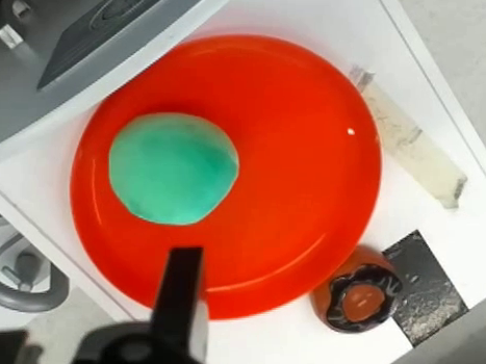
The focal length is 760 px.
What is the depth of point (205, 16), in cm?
36.8
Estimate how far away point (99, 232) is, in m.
0.451
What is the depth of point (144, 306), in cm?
48.7
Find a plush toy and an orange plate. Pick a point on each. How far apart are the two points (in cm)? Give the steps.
Plush toy: at (172, 170), depth ≈ 39.0 cm
Orange plate: at (307, 162), depth ≈ 46.4 cm
Gap across the image ≈ 7.2 cm
Depth gap = 46.4 - 39.0 = 7.4 cm
Distance = √(gap across the image² + depth gap²) = √(7.2² + 7.4²) = 10.3 cm
